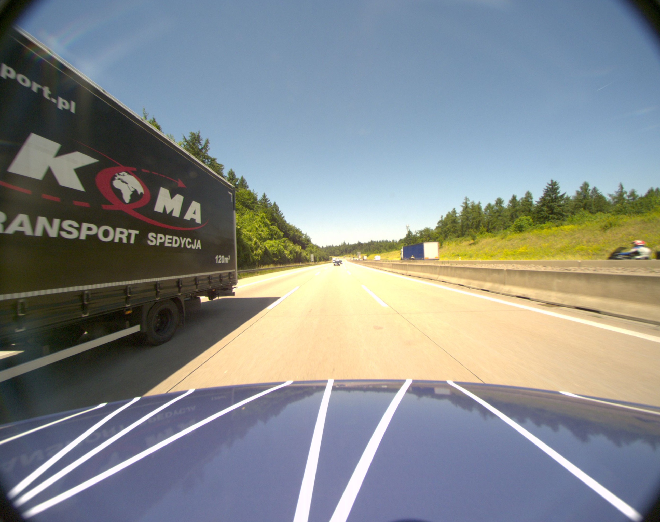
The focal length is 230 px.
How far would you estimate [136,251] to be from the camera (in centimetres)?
377

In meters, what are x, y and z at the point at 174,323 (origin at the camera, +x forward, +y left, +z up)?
(4.82, 3.27, -1.24)

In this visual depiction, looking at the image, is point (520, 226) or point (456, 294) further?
point (520, 226)

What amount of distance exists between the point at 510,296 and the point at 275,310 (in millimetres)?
8700

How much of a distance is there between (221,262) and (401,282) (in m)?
12.2

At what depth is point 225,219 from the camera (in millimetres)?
7084

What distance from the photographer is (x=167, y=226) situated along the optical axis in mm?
4502

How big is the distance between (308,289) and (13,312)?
11.0 meters

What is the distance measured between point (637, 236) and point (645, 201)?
28323 millimetres

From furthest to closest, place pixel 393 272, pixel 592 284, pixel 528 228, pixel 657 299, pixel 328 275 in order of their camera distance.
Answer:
pixel 528 228
pixel 393 272
pixel 328 275
pixel 592 284
pixel 657 299

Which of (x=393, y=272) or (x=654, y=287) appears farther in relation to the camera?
(x=393, y=272)

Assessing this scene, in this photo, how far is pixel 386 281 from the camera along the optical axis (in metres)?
17.0

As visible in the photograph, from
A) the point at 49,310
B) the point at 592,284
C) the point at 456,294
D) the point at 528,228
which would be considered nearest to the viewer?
the point at 49,310

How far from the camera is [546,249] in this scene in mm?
34194

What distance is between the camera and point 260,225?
4124 centimetres

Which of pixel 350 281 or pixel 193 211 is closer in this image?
pixel 193 211

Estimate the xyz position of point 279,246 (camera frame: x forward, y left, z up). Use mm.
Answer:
(49653, 11124, 3554)

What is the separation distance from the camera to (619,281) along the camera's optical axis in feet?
18.0

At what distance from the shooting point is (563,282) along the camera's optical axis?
680cm

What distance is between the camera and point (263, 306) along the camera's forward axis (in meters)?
8.68

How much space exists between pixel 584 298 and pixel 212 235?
10.1 m

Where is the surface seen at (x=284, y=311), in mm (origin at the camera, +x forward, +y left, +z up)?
(7738, 1573, -1580)

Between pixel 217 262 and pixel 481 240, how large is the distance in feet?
212
